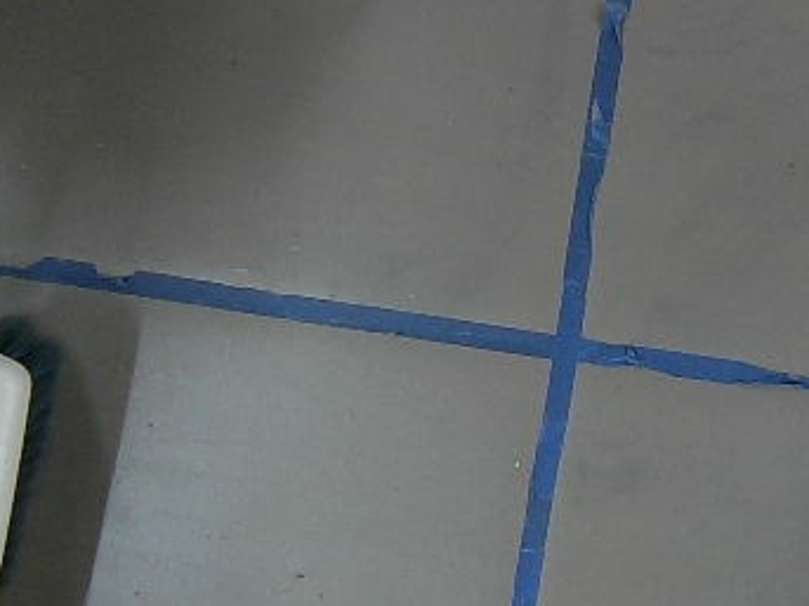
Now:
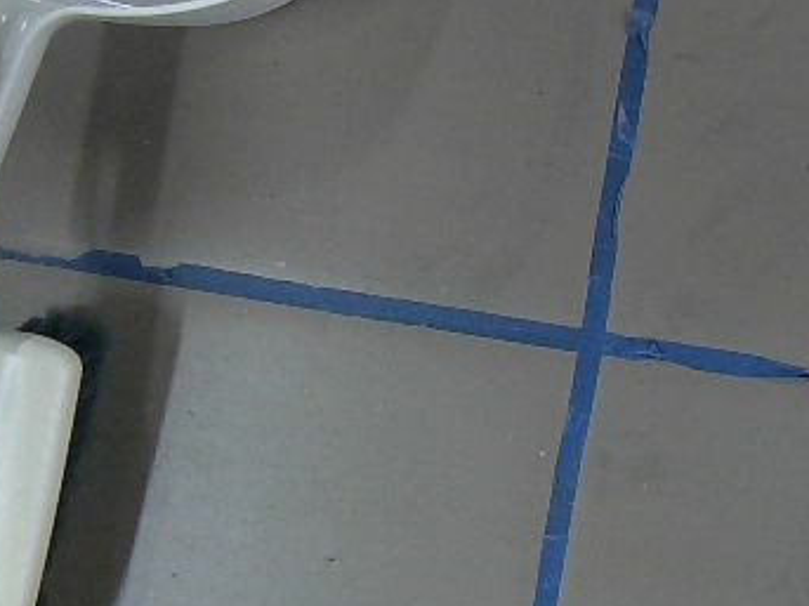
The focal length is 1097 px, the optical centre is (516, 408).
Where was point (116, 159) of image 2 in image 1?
[68, 161]
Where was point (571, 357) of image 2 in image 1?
[546, 364]
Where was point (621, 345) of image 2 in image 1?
[598, 352]
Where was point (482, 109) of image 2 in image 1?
[450, 107]
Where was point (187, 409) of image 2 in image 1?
[147, 421]
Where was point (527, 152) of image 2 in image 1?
[497, 151]
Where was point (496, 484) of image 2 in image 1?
[469, 496]
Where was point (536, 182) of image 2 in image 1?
[507, 183]
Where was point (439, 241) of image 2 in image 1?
[407, 245]
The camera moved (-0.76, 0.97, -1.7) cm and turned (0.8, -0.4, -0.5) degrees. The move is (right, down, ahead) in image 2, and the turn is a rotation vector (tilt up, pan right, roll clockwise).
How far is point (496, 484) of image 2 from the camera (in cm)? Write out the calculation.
In image 1: (469, 496)
Lens distortion: small
Corrected for the turn = (469, 496) rotated by (-0.8, 0.4, 0.5) degrees = (476, 511)
Disparity in y = 511 − 484 = 27 px
Pixels from centre = 511 − 408 = 103 px
Depth = (focal length × move down − pixels from centre × move ahead) ÷ disparity = (1097 × 0.97 − 103 × (-1.7)) ÷ 27 = (1064.09 − (-175.1)) ÷ 27 = 1239.19 ÷ 27 = 45.9 cm
